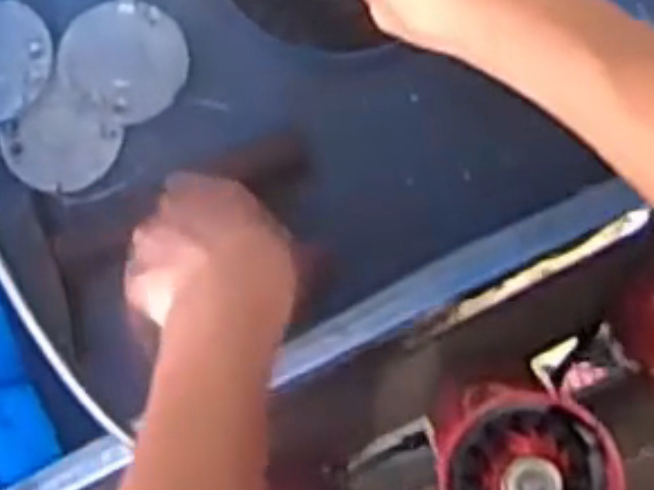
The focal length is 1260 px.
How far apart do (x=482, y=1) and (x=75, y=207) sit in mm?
296

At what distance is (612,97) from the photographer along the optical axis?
0.502m

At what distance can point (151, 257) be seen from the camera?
2.056 ft

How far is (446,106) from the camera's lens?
72.2 centimetres

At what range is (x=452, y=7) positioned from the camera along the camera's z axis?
56.4cm

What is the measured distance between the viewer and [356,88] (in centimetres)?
73.0

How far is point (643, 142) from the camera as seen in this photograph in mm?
495

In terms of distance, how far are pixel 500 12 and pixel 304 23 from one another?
0.204m

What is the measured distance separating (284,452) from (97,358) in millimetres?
121

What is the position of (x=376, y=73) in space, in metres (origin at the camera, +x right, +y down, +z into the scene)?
(0.028, -0.099, 0.726)

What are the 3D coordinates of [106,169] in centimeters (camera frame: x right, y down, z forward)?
(-13.1, -4.5, 74.3)

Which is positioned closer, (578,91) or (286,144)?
(578,91)

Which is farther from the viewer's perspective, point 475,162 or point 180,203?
point 475,162

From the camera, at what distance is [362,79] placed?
0.728 metres

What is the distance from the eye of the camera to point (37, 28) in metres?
0.732

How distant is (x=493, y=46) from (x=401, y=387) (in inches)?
9.77

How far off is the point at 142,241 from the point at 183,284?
0.047 metres

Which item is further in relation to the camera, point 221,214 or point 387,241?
point 387,241

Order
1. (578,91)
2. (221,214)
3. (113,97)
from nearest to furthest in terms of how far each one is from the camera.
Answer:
(578,91), (221,214), (113,97)

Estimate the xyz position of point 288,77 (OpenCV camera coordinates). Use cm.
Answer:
(-2.2, -9.8, 73.4)

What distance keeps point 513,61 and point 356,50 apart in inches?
7.69

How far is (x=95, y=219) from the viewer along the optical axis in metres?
0.738

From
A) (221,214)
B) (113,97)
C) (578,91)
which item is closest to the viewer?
(578,91)
